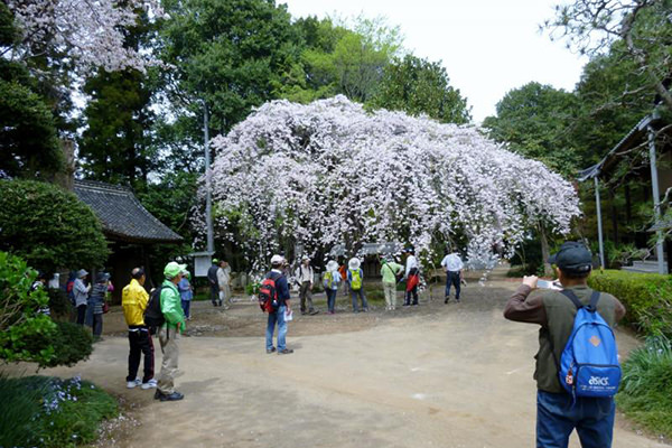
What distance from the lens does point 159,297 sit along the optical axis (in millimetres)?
6168

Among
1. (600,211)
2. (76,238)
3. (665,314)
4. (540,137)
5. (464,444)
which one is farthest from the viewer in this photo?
(540,137)

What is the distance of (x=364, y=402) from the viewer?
5.66 m

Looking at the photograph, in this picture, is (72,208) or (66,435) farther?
(72,208)

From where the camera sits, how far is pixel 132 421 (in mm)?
5281

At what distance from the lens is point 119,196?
18.7 metres

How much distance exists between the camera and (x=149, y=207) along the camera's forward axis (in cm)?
2278

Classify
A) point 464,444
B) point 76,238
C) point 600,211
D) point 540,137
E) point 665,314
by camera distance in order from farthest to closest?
point 540,137
point 600,211
point 665,314
point 76,238
point 464,444

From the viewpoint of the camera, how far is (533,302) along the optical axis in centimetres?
298

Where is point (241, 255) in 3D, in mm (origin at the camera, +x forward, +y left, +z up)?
(25109, 4908, -1655)

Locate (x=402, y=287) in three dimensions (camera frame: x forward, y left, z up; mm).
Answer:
(20922, -2880, -2735)

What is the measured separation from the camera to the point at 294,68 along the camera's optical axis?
73.9ft

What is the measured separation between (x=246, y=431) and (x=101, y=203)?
14.7 meters

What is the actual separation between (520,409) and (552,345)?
2818mm

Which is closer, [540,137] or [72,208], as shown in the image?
[72,208]

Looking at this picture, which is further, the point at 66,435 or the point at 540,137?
the point at 540,137

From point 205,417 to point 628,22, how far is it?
8.92m

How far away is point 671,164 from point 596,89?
1988 millimetres

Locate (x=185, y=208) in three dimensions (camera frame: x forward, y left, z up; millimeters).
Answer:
(23312, 7254, 728)

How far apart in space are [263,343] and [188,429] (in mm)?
4767

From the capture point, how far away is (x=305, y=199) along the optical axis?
13945mm

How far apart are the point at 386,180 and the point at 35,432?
10261 millimetres

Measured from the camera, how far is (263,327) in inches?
465
